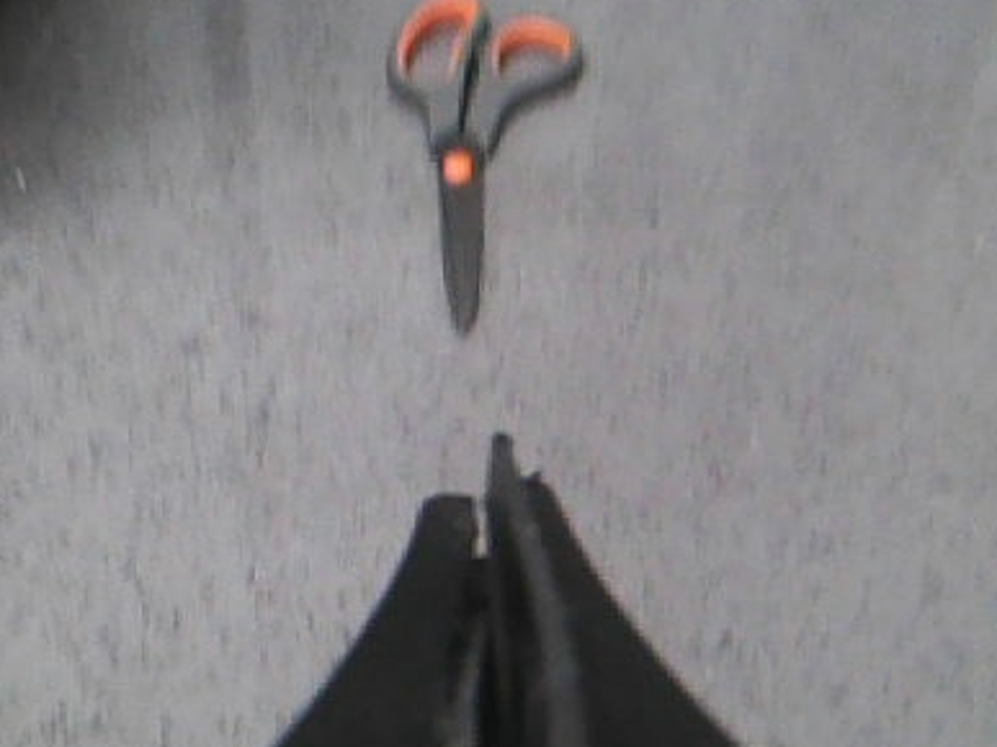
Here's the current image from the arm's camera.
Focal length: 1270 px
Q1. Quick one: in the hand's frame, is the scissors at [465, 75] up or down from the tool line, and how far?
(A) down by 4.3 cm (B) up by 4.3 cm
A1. (A)

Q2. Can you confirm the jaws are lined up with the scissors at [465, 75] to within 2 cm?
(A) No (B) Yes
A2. (A)

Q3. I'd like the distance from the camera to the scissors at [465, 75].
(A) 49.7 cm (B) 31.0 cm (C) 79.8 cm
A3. (A)

